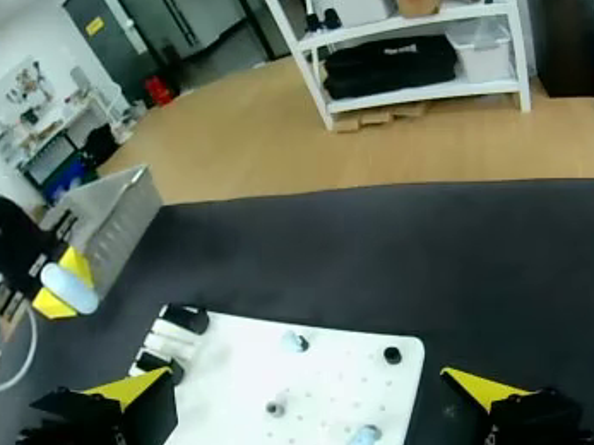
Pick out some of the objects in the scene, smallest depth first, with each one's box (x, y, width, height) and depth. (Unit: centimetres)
- gray plastic basket: [41, 166, 122, 134]; 49.7 cm
- white metal shelf: [298, 0, 210, 51]; 135.5 cm
- white storage bin: [447, 22, 67, 62]; 145.9 cm
- white metal shelf: [327, 77, 193, 38]; 166.6 cm
- black bag: [324, 34, 133, 65]; 184.0 cm
- black bag: [82, 125, 36, 44]; 409.6 cm

